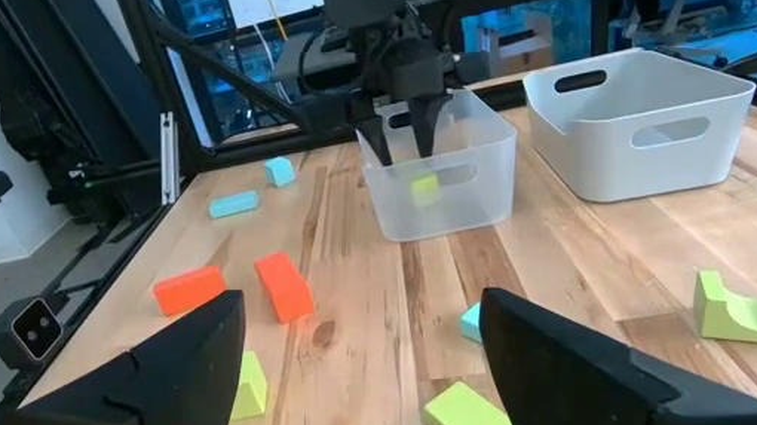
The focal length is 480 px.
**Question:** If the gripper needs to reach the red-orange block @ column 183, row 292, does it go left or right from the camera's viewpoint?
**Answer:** Left

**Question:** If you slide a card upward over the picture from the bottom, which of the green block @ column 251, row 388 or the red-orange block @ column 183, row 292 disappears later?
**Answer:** The red-orange block

